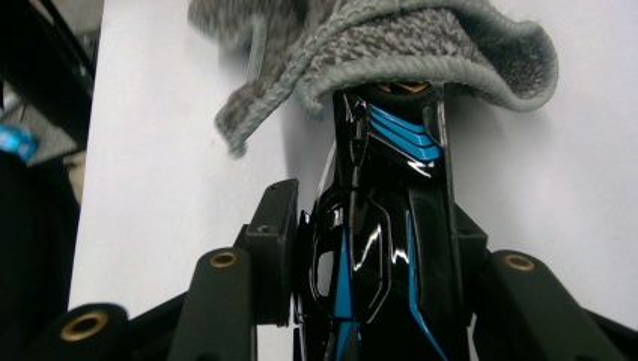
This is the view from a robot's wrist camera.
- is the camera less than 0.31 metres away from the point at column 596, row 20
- Yep
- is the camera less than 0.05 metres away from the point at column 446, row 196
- Nope
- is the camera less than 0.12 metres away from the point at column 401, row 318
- Yep
